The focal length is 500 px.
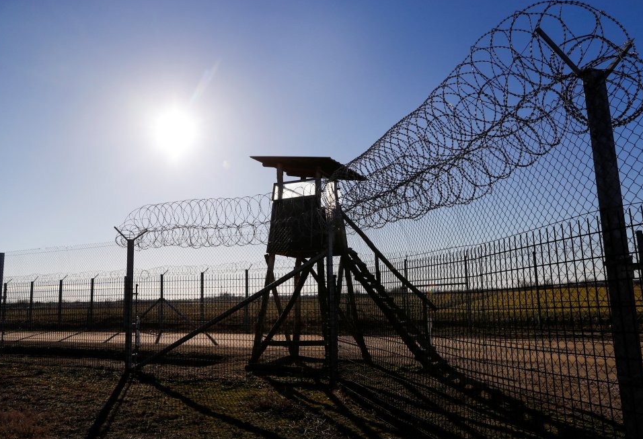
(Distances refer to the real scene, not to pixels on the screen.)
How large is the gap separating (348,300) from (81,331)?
8129 mm

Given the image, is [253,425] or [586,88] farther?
[253,425]

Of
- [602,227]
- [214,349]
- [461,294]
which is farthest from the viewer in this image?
[214,349]

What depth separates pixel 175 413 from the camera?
6470 mm

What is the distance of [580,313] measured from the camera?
341cm

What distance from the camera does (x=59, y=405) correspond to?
7.01 metres

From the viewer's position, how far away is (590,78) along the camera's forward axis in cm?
355

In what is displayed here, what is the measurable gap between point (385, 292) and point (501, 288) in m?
3.30

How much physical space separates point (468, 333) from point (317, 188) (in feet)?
17.3

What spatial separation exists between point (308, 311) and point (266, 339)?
1586 mm

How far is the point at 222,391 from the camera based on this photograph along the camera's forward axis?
7.82m

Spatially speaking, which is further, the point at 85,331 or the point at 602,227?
the point at 85,331

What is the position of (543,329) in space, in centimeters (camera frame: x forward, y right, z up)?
(392, 176, -87)

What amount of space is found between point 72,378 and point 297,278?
456 centimetres

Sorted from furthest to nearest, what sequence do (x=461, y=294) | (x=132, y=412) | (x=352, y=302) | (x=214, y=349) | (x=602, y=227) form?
(x=214, y=349), (x=352, y=302), (x=132, y=412), (x=461, y=294), (x=602, y=227)

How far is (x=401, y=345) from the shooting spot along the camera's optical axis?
7100 millimetres

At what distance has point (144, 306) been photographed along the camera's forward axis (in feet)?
59.1

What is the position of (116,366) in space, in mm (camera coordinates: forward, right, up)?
(10425, -4281, -3068)

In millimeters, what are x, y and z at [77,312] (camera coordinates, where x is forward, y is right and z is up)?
(13210, -6448, -2458)

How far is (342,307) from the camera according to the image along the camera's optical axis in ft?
30.1

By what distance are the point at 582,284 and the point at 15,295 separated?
13423mm

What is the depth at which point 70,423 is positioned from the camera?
599 cm

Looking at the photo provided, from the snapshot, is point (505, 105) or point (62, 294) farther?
point (62, 294)
